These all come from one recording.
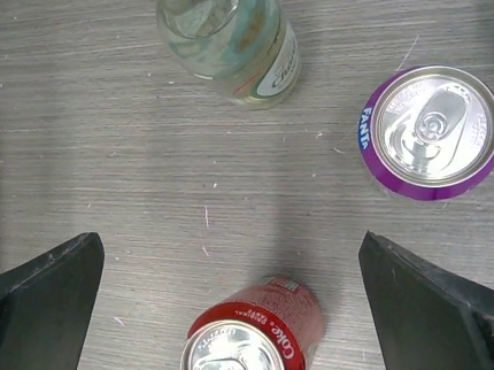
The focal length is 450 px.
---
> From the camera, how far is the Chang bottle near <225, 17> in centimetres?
21.4 cm
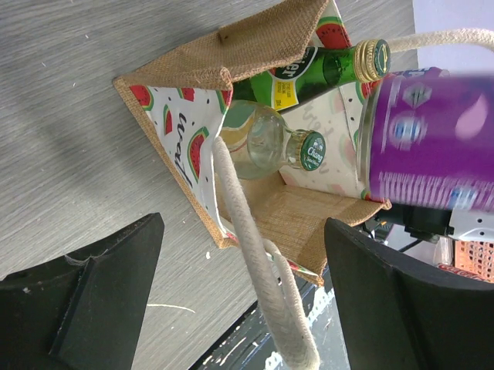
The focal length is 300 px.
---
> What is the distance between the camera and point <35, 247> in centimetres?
25.6 cm
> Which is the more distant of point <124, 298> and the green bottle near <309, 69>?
the green bottle near <309, 69>
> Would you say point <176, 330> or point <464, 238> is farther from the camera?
point <464, 238>
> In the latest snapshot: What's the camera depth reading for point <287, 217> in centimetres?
32.7 cm
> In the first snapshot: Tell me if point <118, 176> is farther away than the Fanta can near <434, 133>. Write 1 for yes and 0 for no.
1
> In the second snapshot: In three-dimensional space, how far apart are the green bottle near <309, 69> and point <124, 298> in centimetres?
20.0 cm
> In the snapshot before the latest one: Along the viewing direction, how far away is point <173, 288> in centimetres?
35.1 cm
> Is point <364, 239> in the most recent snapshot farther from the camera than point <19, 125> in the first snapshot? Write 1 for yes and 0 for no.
0
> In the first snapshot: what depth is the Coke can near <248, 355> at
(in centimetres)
21.4 cm
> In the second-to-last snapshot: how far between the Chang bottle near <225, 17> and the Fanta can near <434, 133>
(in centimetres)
10.9 cm
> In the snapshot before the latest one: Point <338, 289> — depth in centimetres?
31.7 cm
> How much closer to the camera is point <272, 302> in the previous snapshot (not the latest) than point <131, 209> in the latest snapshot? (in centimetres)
5.6 cm
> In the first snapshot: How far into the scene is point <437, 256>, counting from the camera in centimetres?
30.1 cm
